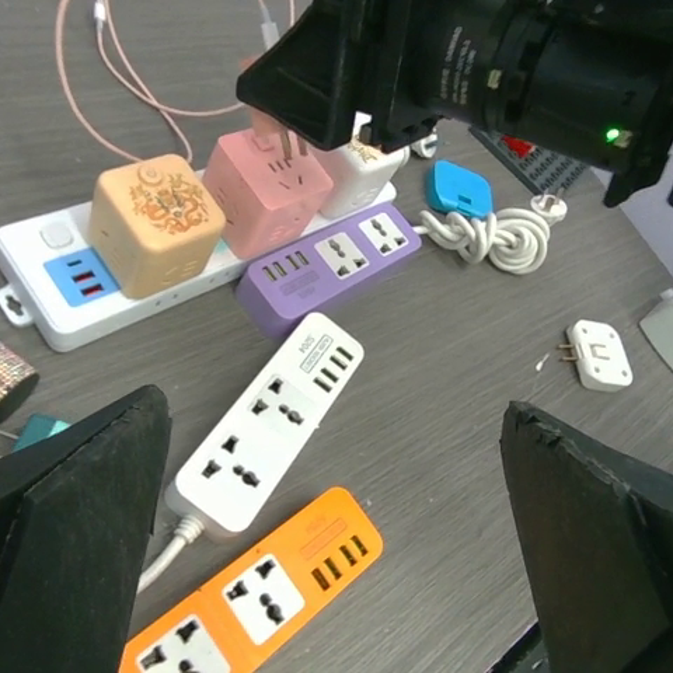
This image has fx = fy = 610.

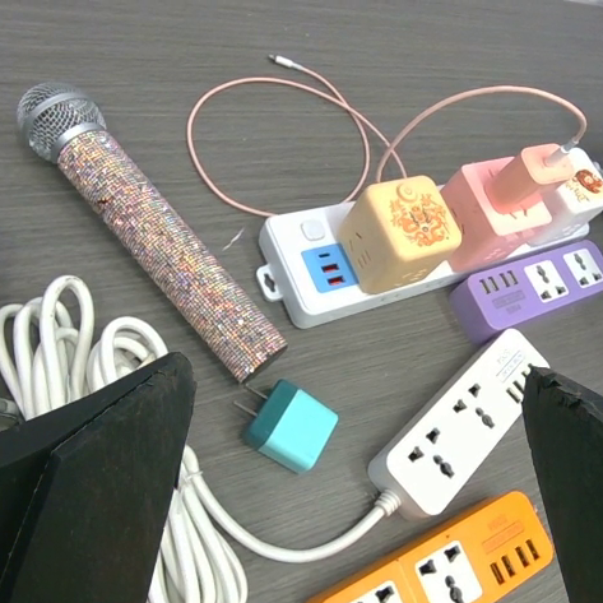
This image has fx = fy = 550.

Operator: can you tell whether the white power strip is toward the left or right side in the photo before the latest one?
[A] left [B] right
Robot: [A] left
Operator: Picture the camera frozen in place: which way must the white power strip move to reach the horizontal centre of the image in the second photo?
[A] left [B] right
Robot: [A] left
